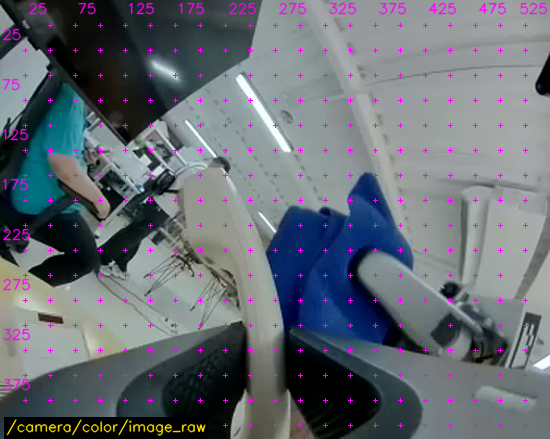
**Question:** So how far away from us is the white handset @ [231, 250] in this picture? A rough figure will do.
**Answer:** 11 centimetres

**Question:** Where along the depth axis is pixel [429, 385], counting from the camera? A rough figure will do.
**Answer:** 5 centimetres

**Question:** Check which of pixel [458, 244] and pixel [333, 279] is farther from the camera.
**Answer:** pixel [458, 244]

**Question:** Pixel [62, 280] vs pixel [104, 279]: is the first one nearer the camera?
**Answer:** yes

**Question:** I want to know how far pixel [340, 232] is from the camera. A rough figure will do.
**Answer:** 13 centimetres

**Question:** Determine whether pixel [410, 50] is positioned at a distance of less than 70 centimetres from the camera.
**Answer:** no

